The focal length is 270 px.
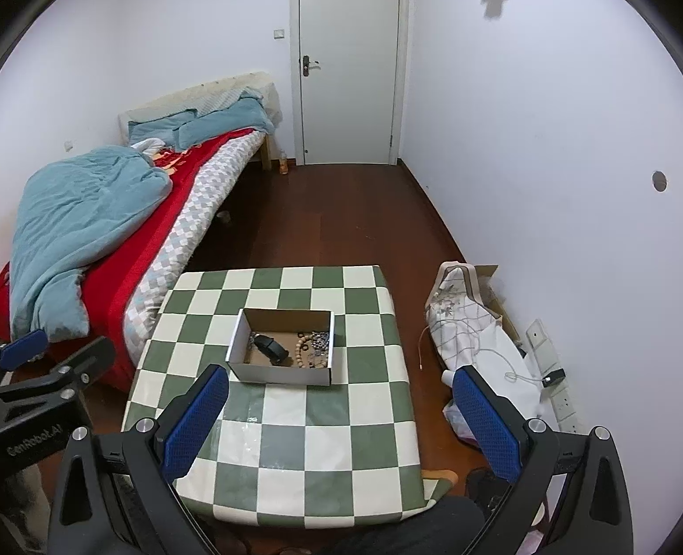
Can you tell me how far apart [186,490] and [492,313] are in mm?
1061

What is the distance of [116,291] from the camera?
0.55 m

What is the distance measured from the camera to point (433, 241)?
5.116ft

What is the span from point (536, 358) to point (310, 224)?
140.3 cm

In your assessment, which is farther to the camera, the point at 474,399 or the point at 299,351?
the point at 299,351

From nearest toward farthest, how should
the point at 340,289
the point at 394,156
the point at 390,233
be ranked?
the point at 340,289 < the point at 390,233 < the point at 394,156

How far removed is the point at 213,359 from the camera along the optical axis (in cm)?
49.4

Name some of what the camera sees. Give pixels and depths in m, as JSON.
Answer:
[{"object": "dark wooden floor", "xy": [342, 219], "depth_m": 1.692}, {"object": "white patterned cloth bag", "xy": [467, 329], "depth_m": 0.847}]

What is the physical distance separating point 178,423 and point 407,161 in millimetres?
2427

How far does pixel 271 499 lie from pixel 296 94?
8.143ft

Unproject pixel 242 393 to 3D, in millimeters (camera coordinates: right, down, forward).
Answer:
(-183, 214, 446)

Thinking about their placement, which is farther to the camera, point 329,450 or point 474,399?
point 329,450

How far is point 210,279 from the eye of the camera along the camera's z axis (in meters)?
0.66

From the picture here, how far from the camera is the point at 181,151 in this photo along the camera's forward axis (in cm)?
152.5

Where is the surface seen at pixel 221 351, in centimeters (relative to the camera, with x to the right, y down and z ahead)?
(-25.0, 15.1, 51.0)

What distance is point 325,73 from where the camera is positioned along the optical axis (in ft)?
5.80

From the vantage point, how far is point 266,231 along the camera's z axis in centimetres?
159.1

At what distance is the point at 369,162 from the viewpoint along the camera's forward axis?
241.4 centimetres
